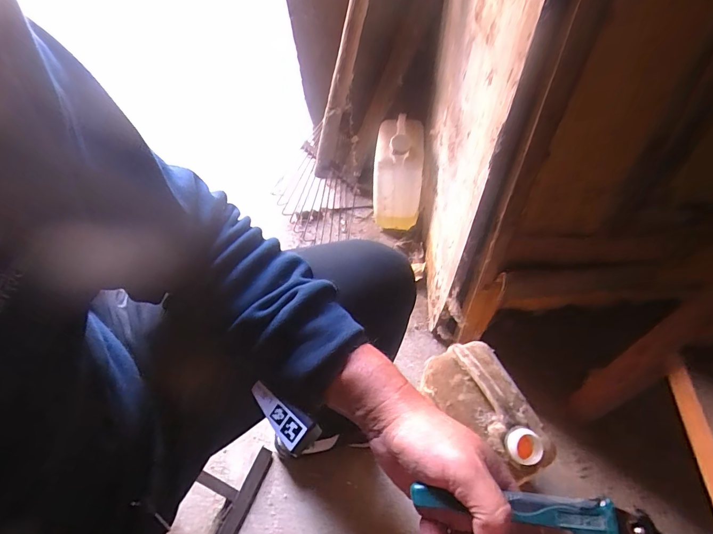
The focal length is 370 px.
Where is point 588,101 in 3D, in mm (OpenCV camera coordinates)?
(228, -163, 367)

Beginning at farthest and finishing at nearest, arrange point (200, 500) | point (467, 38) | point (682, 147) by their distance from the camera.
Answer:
point (200, 500)
point (467, 38)
point (682, 147)

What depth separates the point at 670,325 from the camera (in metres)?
0.49

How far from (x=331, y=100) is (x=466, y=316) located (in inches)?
20.69

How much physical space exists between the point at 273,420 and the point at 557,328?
0.68 metres

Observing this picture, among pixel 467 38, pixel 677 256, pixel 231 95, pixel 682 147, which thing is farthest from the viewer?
pixel 231 95

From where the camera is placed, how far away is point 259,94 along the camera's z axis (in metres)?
1.14

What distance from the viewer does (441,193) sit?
2.572ft

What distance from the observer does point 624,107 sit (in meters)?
0.37

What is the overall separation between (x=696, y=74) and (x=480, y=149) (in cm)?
23.3

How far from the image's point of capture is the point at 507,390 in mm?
544

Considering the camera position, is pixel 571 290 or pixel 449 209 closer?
pixel 571 290

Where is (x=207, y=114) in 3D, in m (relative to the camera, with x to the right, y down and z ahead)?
(-0.503, -0.514, 1.264)

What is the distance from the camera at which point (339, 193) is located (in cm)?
104.5

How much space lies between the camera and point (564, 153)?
0.42 metres

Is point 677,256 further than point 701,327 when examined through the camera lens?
Yes

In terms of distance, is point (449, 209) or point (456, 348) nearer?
point (456, 348)

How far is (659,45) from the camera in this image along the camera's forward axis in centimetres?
31.8

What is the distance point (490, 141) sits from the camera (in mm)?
480

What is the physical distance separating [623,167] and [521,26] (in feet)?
0.64

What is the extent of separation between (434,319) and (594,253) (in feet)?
1.24

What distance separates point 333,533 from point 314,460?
0.12m

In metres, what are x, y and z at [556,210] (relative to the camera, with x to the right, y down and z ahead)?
(0.262, -0.074, 0.487)
